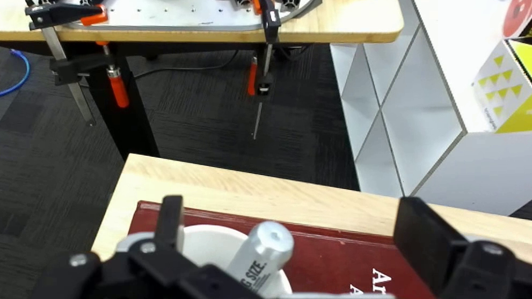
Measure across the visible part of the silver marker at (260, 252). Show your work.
Physical size ≈ 2.0 cm
Endpoints: (244, 241), (282, 267)
Apparent size = √((282 - 244)² + (267 - 241)²) = 46 px
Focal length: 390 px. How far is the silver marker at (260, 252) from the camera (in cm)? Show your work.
Distance from the camera = focal length × physical size / apparent size = 390 × 2.0 / 46 = 17.0 cm
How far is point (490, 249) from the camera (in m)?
0.115
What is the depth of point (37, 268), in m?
1.238
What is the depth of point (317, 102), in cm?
153.1
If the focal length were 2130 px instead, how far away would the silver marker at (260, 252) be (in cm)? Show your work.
Distance from the camera = focal length × physical size / apparent size = 2130 × 2.0 / 46 = 92.6 cm
